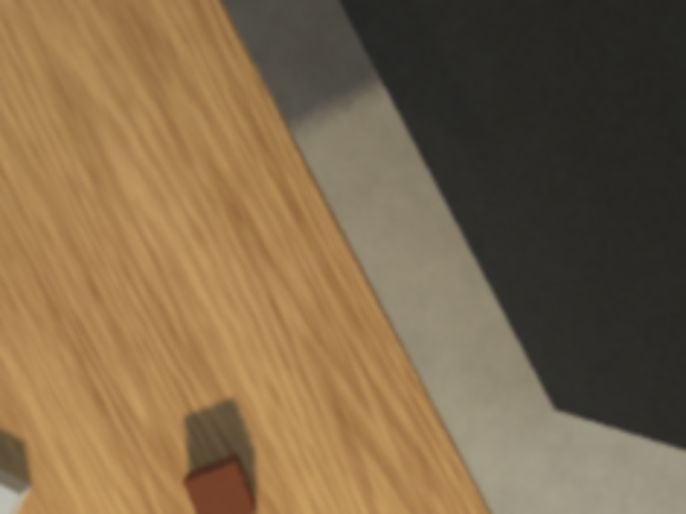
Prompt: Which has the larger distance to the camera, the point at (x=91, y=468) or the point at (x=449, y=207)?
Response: point at (x=449, y=207)

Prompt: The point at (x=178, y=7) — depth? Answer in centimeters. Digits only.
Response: 37.3

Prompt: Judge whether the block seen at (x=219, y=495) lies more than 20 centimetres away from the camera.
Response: yes

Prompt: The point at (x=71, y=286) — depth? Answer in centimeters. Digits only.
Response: 35.9

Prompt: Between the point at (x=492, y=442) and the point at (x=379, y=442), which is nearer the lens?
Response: point at (x=379, y=442)

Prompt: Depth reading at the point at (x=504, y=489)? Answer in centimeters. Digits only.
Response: 97.7

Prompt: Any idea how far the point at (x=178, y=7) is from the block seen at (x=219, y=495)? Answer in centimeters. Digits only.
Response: 21.2

